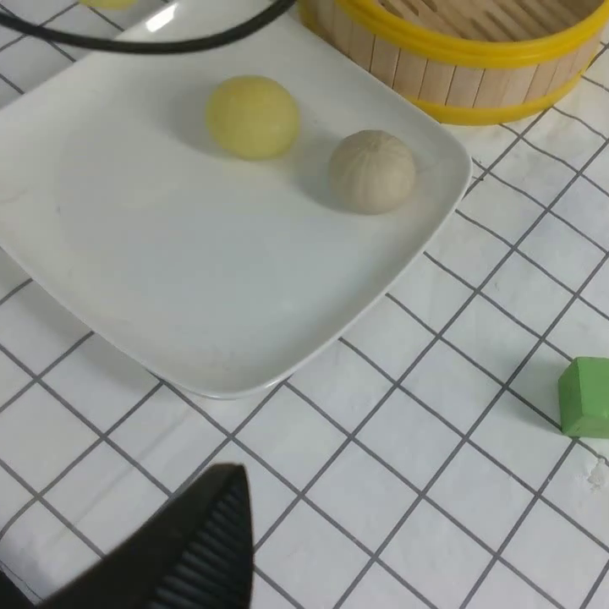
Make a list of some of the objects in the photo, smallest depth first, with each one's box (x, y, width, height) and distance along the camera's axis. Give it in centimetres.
beige ball: [328, 130, 88, 84], 43.7 cm
yellow-green ball: [206, 76, 93, 84], 44.3 cm

